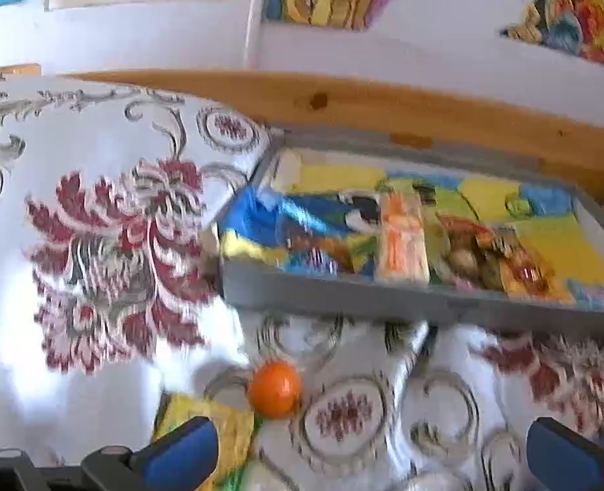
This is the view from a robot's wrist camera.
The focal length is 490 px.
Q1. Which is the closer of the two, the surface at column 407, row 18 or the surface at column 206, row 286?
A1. surface at column 206, row 286

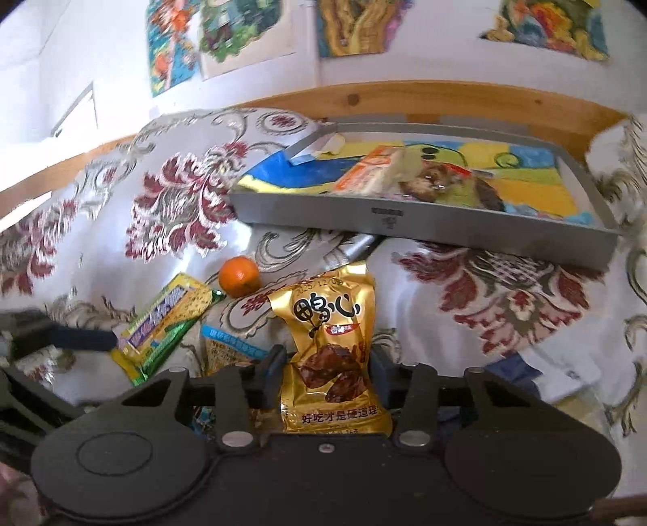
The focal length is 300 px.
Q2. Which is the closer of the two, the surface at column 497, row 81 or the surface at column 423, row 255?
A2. surface at column 423, row 255

